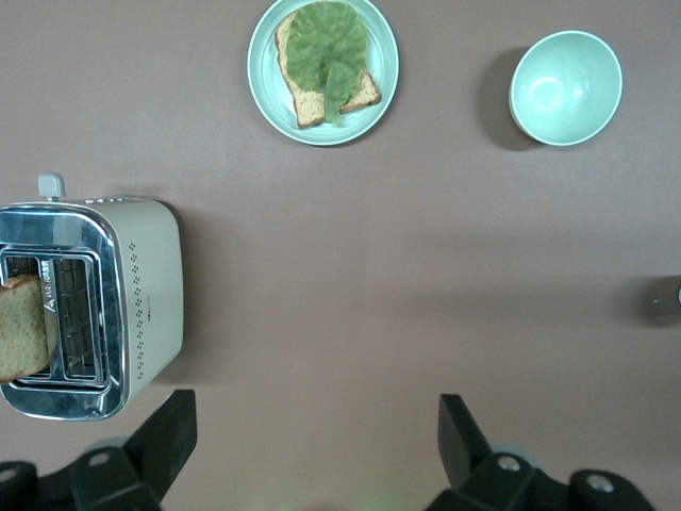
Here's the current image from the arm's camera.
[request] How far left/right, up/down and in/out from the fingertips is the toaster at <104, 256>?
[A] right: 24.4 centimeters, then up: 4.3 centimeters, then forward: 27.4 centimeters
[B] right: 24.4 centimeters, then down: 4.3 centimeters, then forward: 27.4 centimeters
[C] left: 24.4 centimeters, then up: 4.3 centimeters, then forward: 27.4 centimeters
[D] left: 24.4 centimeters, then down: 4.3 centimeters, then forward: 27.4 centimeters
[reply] C
